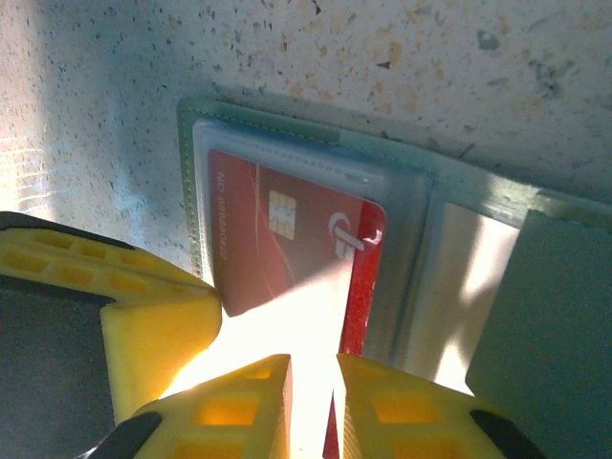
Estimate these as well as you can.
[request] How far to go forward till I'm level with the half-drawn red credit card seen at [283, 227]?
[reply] 15 millimetres
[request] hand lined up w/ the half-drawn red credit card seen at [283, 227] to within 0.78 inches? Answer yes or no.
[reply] no
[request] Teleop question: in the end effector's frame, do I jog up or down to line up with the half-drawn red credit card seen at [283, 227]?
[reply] up
